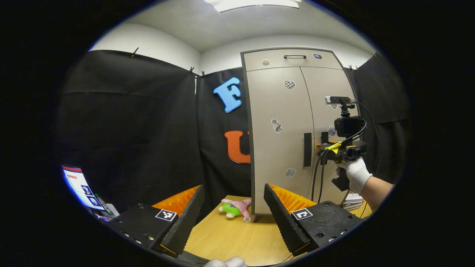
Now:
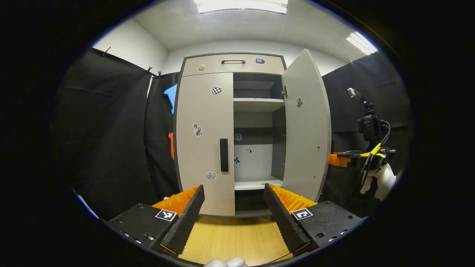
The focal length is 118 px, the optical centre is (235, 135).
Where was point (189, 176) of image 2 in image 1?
[263, 175]
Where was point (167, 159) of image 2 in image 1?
[223, 160]
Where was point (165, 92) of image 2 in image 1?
[215, 91]
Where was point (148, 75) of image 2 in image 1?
[192, 75]
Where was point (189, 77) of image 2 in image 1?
[255, 72]
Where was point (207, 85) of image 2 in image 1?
[278, 79]
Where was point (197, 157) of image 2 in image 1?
[277, 154]
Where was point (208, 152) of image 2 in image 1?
[290, 149]
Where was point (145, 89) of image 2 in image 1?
[192, 89]
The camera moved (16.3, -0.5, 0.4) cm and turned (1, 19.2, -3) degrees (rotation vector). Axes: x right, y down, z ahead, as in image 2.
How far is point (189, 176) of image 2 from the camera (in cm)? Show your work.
Same point in image 1: (263, 175)
Lens distortion: too large to triangulate
Depth by eye ≈ 46.4 cm
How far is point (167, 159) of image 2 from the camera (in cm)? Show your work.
Same point in image 1: (223, 160)
Lens distortion: too large to triangulate
Depth by eye ≈ 88.8 cm
